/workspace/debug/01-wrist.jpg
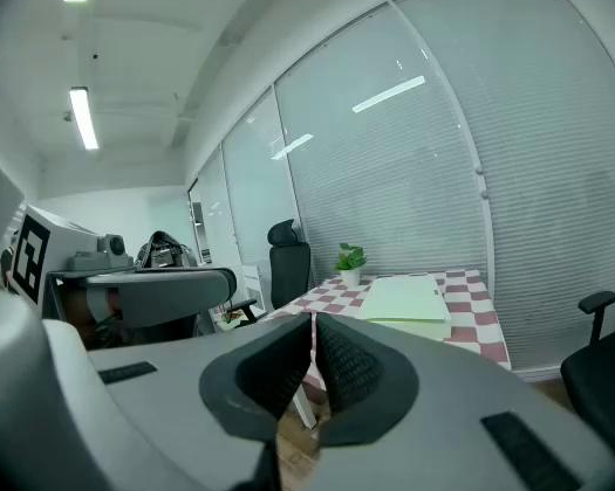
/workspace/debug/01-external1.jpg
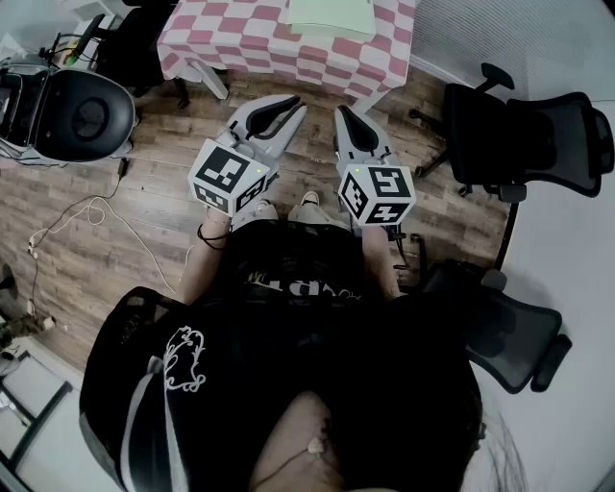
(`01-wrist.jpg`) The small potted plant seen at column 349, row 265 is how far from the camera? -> roughly 0.88 m
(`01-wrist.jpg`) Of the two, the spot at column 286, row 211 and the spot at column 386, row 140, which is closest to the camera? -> the spot at column 386, row 140
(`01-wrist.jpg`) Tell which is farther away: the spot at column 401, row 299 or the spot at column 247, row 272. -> the spot at column 247, row 272
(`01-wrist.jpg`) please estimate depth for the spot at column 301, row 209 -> roughly 1.27 m
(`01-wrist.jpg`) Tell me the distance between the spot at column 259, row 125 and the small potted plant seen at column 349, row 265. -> roughly 1.45 m
